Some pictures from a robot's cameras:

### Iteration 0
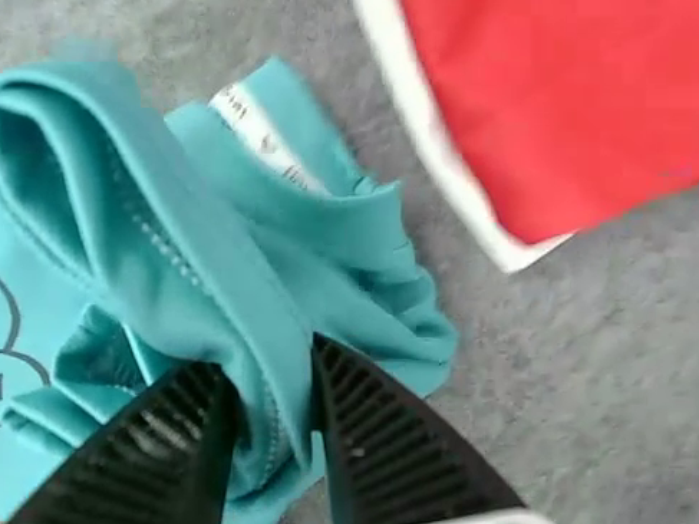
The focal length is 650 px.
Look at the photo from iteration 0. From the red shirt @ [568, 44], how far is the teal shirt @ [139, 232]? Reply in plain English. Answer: About 6.0 inches apart.

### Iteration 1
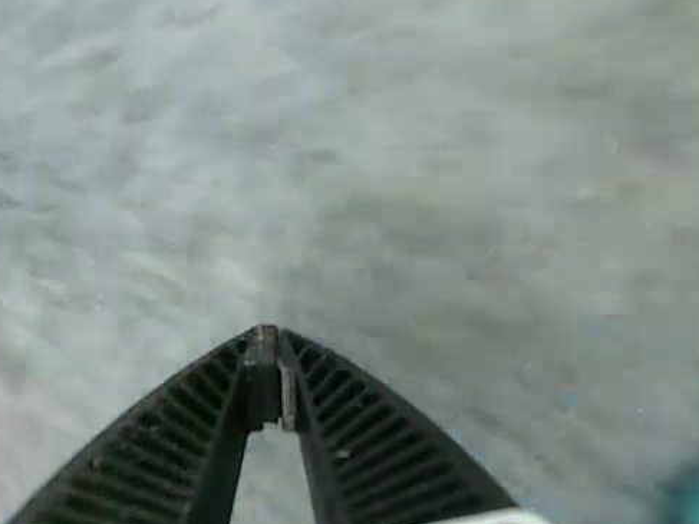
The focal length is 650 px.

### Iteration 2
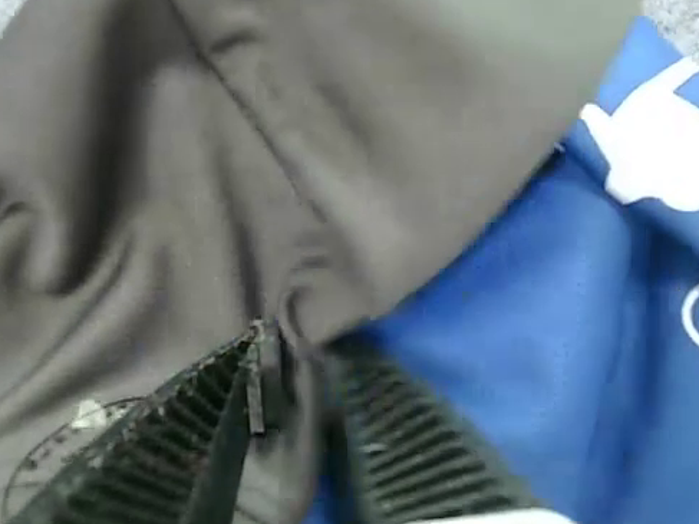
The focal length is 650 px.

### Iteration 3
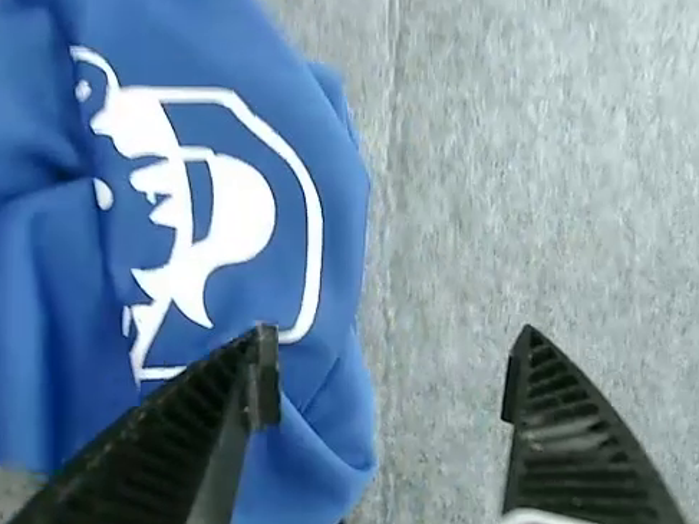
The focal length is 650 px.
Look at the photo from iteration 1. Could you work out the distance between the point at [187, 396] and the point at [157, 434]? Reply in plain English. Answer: About 0.4 inches, straight-line.
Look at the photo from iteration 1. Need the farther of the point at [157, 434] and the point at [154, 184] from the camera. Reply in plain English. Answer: Farther: the point at [154, 184]

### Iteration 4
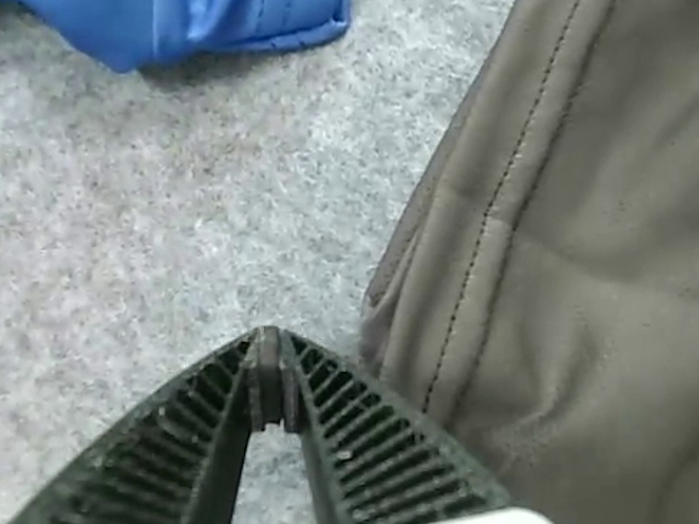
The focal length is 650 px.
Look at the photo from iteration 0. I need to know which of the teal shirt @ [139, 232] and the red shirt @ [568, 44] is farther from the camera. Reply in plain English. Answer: I'd go with the red shirt.
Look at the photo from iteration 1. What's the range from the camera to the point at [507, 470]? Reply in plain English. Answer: Close to 5.9 inches.
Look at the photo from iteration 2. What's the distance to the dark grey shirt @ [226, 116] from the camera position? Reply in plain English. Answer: 5.5 inches or so.
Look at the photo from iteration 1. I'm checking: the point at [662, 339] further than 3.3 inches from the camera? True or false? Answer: true
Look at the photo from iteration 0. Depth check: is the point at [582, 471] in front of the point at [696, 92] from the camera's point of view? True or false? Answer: false
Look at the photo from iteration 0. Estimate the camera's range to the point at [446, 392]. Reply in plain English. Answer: It's roughly 9.3 inches from the lens.
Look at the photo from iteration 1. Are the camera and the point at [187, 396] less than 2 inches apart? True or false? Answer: false
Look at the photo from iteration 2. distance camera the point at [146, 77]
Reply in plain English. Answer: 5.4 inches.
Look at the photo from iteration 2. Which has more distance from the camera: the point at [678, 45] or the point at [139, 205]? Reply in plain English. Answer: The point at [678, 45] is farther.
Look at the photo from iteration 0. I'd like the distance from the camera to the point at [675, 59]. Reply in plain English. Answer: It's roughly 8.3 inches from the lens.
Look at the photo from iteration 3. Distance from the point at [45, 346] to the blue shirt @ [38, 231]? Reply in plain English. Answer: Just about 1.6 inches.
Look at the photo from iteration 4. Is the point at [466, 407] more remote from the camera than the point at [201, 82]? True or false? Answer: false
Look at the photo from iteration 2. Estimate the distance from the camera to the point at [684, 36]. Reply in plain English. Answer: 6.8 inches.
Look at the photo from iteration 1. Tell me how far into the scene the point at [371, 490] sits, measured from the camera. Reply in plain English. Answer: Looks like 3.4 inches.
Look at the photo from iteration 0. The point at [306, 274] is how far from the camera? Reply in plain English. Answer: Close to 7.5 inches.
